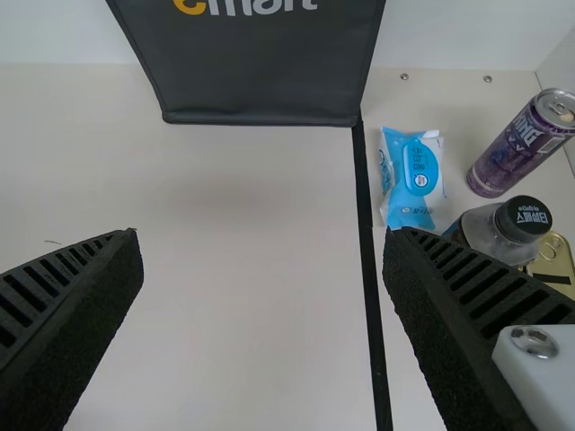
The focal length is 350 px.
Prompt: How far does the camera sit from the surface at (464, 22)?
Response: 20.8 inches

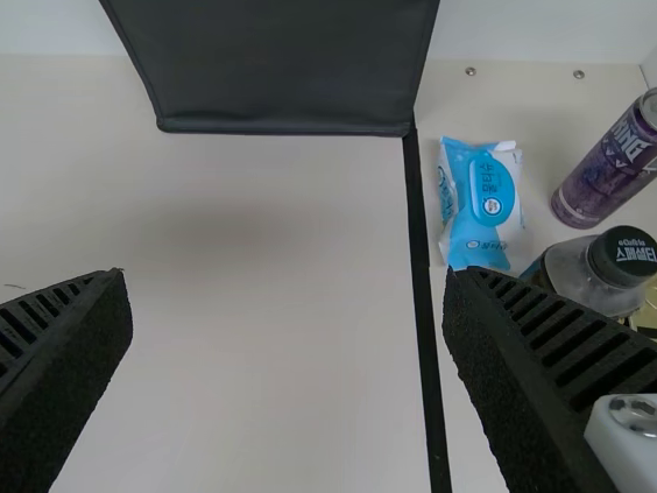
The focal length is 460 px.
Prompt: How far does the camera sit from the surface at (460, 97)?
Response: 22.7 inches

